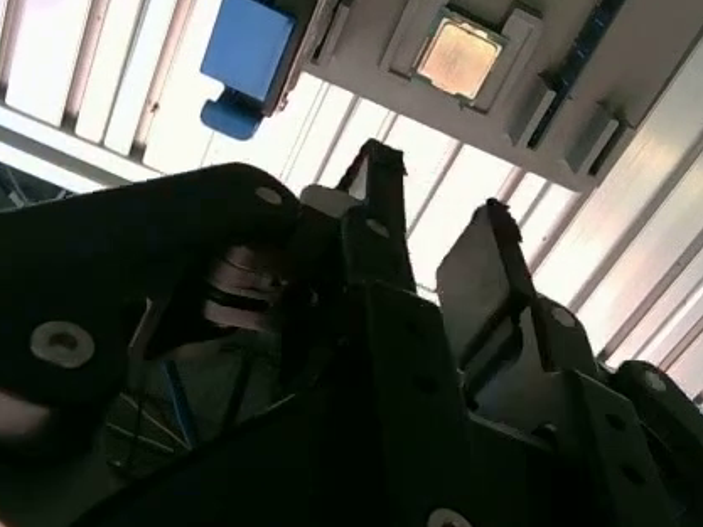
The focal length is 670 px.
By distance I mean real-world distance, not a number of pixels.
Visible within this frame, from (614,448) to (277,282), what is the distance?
59 millimetres

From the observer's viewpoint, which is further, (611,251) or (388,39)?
(611,251)

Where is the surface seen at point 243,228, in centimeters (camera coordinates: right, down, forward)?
(-1.7, -0.6, 10.5)

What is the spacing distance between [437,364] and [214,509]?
3.5 cm

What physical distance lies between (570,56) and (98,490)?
313 millimetres

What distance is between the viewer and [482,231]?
15.0cm

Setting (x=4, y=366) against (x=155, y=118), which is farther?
(x=155, y=118)

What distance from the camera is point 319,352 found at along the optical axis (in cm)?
10.2

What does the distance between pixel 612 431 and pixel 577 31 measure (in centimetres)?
28.0

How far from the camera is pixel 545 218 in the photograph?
0.387 m

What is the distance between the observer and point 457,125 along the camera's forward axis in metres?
0.353

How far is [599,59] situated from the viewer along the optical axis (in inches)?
12.98

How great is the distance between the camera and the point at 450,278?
15.6 centimetres

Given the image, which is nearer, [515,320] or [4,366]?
[4,366]

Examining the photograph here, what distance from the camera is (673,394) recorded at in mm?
120

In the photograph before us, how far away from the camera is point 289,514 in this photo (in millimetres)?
71

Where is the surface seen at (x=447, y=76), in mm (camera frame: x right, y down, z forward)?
(48, -93, 329)

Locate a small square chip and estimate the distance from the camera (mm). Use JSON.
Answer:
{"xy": [457, 54], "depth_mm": 323}
